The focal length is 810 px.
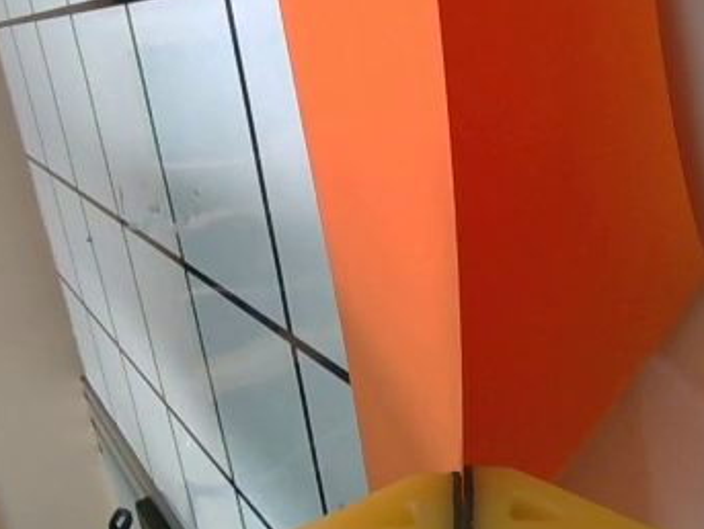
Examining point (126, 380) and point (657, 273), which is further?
point (126, 380)

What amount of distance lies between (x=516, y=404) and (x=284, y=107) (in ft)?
0.363

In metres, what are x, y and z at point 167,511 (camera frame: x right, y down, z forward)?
(-0.117, 0.158, 0.546)

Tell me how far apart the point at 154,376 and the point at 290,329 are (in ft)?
0.761

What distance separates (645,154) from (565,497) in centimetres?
4.2

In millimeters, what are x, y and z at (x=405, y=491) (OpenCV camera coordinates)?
(6, 23, 85)

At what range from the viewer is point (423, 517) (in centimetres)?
7.9

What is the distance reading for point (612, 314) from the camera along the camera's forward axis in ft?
0.338

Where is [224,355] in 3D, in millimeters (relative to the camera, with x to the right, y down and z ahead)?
(-46, 33, 308)

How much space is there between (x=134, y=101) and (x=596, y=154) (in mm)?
256

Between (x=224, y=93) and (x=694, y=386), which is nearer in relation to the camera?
(x=694, y=386)

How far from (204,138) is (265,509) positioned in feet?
0.486

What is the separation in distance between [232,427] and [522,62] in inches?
10.25

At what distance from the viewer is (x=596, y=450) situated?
126 mm

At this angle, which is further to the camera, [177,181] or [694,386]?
[177,181]

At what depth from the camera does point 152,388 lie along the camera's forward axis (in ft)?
1.520

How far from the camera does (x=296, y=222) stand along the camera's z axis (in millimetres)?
209

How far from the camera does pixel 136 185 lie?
357 millimetres

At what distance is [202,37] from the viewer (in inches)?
9.10

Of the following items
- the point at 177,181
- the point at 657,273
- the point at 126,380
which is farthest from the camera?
the point at 126,380

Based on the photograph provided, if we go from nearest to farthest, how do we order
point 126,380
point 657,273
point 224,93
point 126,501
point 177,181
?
point 657,273 → point 224,93 → point 177,181 → point 126,380 → point 126,501

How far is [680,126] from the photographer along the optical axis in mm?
92

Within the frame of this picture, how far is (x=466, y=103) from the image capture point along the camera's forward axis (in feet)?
0.312
